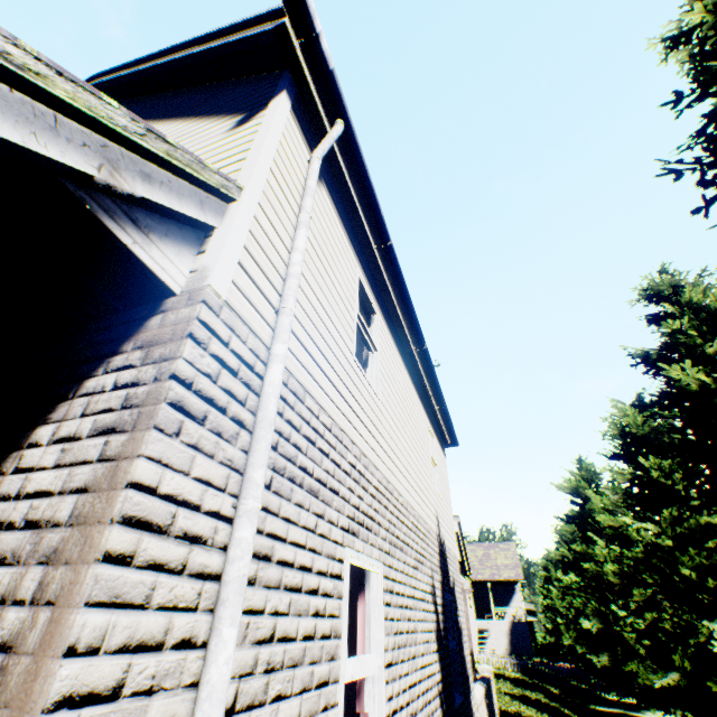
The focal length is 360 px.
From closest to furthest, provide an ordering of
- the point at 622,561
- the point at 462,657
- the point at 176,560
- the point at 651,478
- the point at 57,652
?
the point at 57,652 → the point at 176,560 → the point at 462,657 → the point at 651,478 → the point at 622,561

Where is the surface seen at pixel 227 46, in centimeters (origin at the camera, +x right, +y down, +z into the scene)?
(-148, -355, 407)

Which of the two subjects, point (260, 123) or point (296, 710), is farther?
point (260, 123)

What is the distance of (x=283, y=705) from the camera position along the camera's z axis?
1.86 m

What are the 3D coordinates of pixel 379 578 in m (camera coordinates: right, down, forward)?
(0.21, 2.18, 3.55)

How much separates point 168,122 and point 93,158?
160 inches

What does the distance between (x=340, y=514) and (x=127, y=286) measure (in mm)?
2249

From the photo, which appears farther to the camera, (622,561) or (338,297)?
(622,561)

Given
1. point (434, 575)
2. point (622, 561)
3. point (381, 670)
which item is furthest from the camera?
point (622, 561)

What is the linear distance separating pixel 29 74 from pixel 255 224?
135 cm

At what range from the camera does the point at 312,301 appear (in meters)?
3.23

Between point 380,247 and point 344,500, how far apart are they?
3844mm

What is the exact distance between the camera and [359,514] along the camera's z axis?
336 cm

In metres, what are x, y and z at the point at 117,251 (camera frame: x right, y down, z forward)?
(-1.17, -0.52, 1.74)

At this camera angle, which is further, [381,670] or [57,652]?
[381,670]

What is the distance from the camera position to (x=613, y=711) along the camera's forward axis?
18875 mm

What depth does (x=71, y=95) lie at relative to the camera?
1361 millimetres

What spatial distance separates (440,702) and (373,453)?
390 cm

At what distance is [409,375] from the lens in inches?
299

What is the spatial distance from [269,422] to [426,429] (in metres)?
6.93

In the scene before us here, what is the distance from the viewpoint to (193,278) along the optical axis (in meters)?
2.03

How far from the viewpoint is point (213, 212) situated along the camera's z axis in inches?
87.8

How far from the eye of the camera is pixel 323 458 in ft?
9.34
